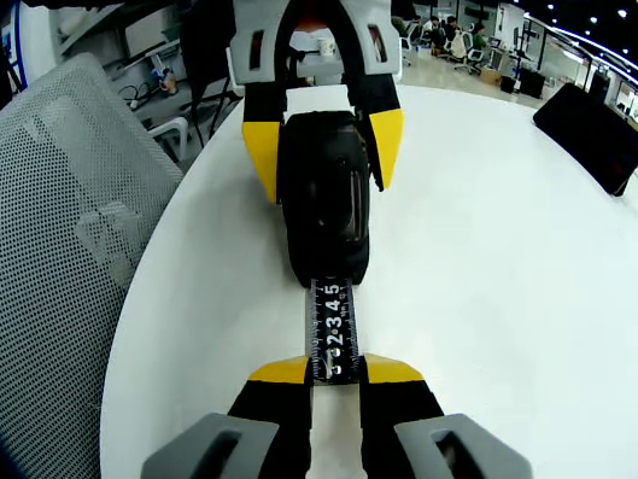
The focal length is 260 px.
Query: What's farther from the viewpoint: pixel x=396, y=237 or pixel x=415, y=379?
Result: pixel x=396, y=237
Query: depth of pixel x=343, y=374
(Unit: inches) No need to be exact.
Result: 4
Query: Find the real distance, not the image one, between pixel x=129, y=245 and pixel x=356, y=225. (Unit: inches) No need to be exact.
Result: 8
Query: Tell me the distance from the viewpoint to pixel x=422, y=256. (Unit: inches) No need to be exact.
Result: 6
